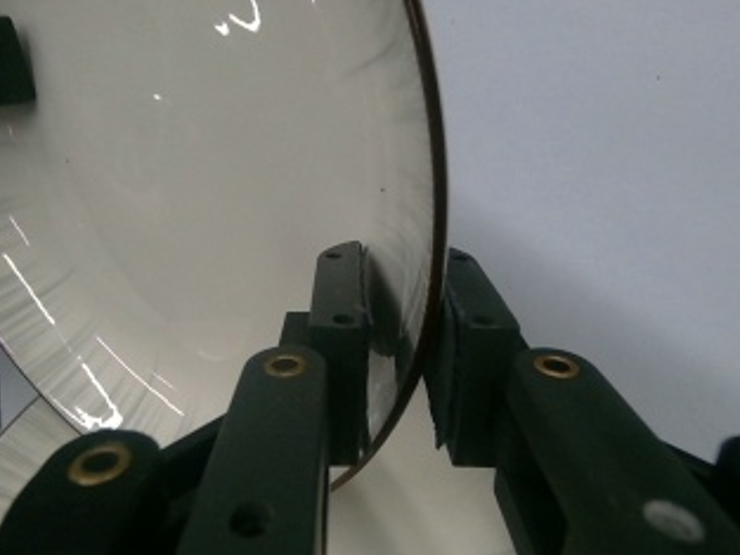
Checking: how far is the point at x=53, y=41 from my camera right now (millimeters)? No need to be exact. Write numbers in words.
One hundred forty-six millimetres.
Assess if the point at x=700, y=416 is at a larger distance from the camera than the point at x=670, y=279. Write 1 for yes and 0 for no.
0
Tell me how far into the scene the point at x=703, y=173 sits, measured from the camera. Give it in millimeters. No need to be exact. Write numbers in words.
Two hundred five millimetres.
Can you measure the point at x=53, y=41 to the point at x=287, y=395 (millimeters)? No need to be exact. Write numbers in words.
One hundred forty-three millimetres.
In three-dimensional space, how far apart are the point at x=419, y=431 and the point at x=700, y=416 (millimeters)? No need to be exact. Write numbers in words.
Seventy-eight millimetres.
